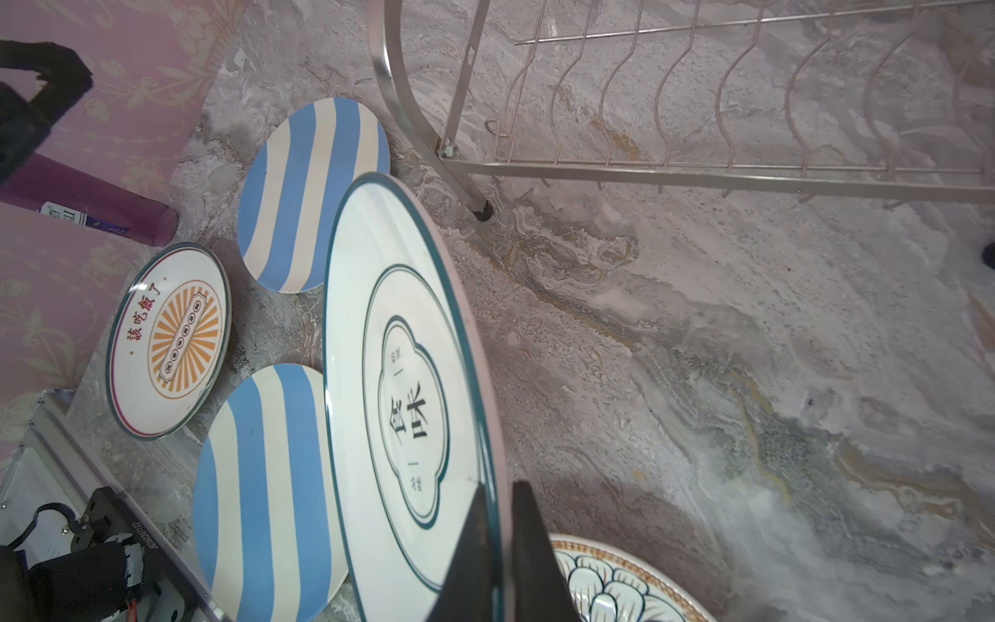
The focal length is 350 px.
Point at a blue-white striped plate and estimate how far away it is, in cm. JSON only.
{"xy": [326, 145], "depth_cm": 37.9}
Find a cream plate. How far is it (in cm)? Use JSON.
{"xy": [620, 590], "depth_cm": 20.6}
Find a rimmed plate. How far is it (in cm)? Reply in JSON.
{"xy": [171, 329], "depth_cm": 40.6}
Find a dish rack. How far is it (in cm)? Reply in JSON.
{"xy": [913, 188], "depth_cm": 13.9}
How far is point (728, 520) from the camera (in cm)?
20.5
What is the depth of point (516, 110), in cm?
30.5
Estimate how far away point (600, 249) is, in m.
0.261
